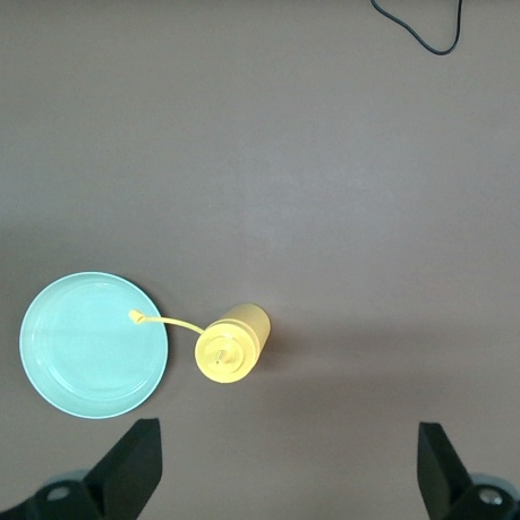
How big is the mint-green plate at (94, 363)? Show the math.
True size ≈ 19.6 cm
Edges: (19, 345), (167, 345)
Size in pixels = 167 - 19 = 148 px
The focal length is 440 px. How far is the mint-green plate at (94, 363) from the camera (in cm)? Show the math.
Depth = focal length · true size / size in pixels = 440 · 19.6 / 148 = 58.3 cm
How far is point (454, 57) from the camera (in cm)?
58.6
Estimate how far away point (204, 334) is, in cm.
44.1
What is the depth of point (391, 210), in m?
0.596
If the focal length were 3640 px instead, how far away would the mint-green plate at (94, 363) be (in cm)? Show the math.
Depth = focal length · true size / size in pixels = 3640 · 19.6 / 148 = 482.1 cm
